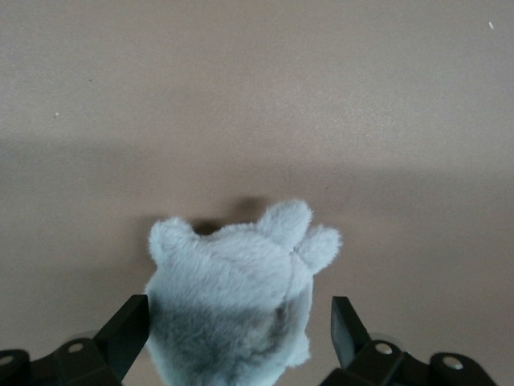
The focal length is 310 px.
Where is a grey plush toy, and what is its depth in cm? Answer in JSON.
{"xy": [234, 298], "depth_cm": 13.5}
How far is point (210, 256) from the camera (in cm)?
14.0
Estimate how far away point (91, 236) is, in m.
0.17
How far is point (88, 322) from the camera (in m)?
0.18
